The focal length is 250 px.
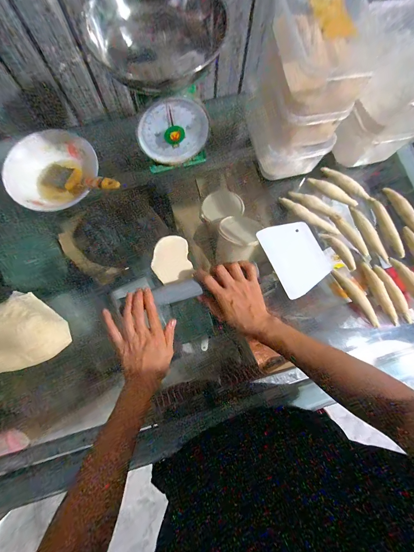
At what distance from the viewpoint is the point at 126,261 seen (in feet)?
3.527

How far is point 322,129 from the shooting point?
1.396ft

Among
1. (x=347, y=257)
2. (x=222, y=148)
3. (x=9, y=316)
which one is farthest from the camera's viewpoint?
(x=222, y=148)

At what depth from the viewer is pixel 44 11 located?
1.737 ft

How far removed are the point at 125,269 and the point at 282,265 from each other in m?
0.754

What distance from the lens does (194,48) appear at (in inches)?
14.58

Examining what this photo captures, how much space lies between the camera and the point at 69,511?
295 millimetres

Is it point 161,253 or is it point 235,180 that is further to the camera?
point 235,180

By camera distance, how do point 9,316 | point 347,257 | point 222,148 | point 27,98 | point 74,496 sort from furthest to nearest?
1. point 222,148
2. point 27,98
3. point 347,257
4. point 9,316
5. point 74,496

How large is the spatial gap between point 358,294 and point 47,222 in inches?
40.13

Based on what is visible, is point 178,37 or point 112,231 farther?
point 112,231

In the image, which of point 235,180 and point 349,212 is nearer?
point 349,212

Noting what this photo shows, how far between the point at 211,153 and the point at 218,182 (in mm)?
117

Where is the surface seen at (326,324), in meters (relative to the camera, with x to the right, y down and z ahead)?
(0.536, 0.219, 1.121)

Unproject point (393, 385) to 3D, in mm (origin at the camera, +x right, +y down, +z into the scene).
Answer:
(244, 143, 327)

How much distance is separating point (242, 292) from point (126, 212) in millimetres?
755

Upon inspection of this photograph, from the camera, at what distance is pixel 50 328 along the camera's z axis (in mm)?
446

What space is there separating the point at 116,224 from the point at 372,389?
97.9cm

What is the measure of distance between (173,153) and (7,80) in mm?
462

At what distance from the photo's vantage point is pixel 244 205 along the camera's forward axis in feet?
3.493

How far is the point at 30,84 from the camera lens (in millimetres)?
632

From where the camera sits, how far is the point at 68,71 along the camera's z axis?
63.9 cm

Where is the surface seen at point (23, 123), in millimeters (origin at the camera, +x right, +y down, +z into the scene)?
(-479, -398, 655)
